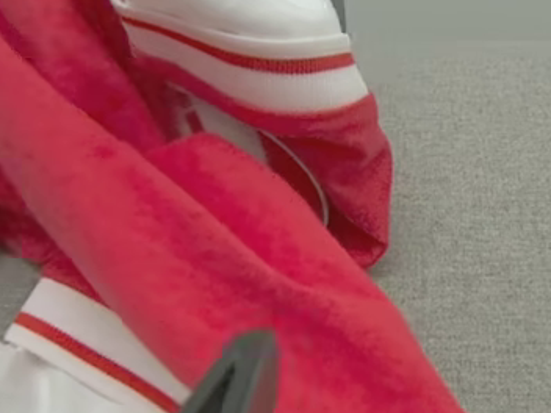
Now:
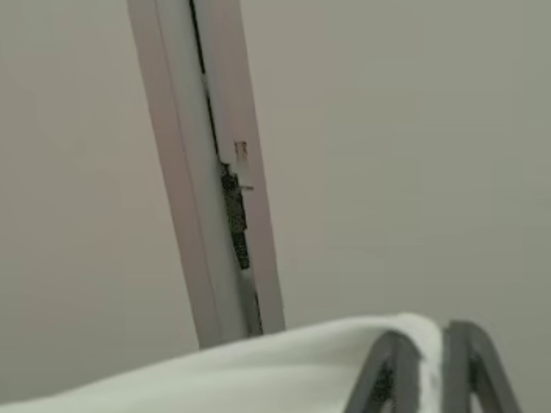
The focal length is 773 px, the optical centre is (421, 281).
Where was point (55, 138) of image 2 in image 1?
out of view
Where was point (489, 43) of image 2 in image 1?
out of view
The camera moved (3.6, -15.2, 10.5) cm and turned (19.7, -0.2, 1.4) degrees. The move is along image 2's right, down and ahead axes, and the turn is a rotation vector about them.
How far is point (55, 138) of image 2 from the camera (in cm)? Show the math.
Match in image 1: out of view, so can't triangulate
Depth ~ 51.7 cm
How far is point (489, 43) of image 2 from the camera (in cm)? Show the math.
Match in image 1: out of view, so can't triangulate
Depth ~ 49.1 cm
